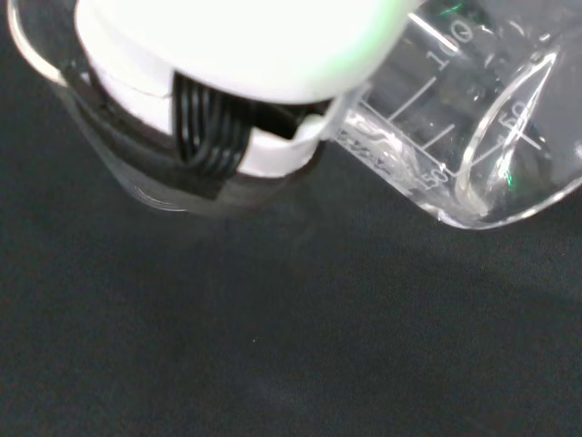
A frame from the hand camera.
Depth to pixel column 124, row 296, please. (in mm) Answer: Somewhere near 233 mm.
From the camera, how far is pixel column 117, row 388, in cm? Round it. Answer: Depth: 22 cm.
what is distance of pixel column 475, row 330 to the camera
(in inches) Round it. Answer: About 9 in.
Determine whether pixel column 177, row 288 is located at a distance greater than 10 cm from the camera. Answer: Yes.
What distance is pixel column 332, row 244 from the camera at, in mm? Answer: Depth: 244 mm.
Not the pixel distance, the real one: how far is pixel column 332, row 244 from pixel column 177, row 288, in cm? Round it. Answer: It comes to 7 cm.
